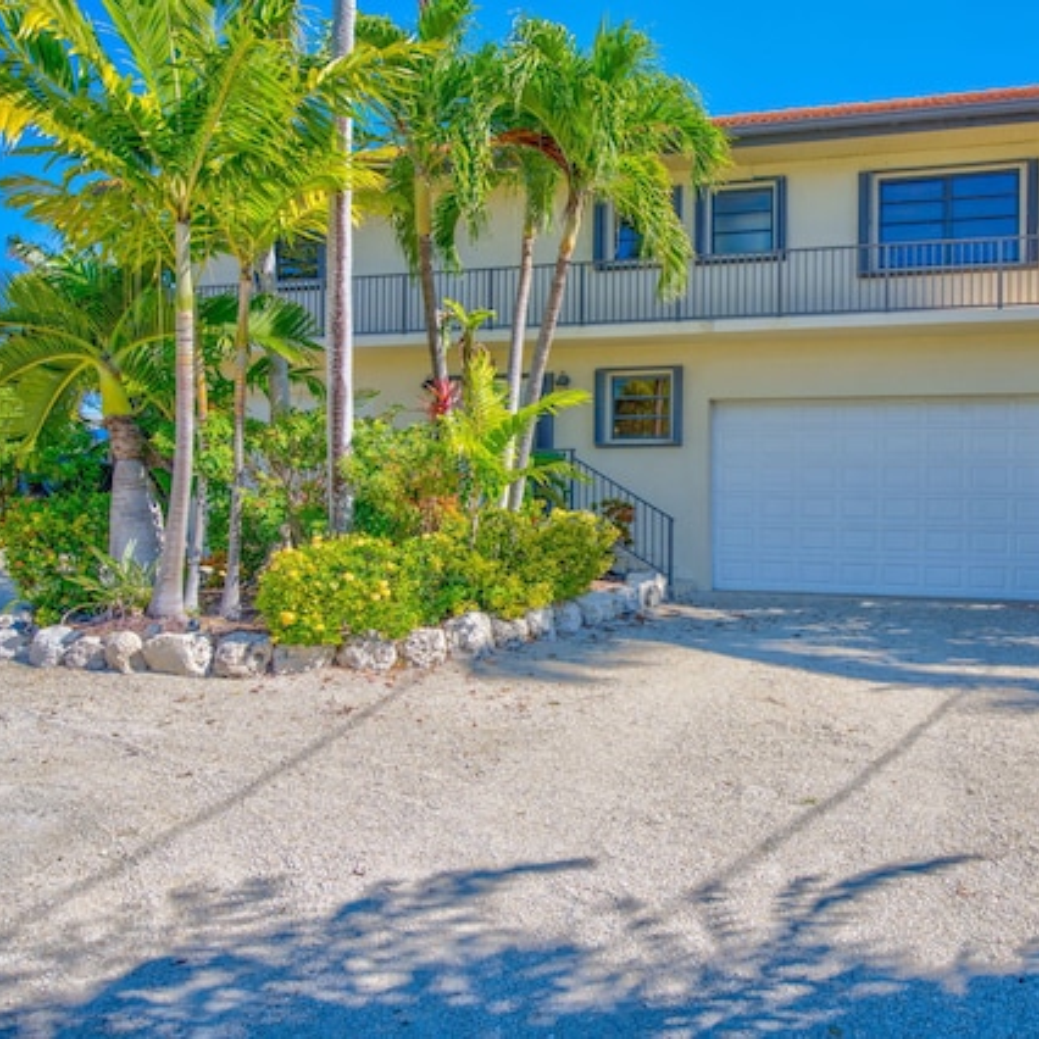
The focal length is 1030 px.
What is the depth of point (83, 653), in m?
7.762
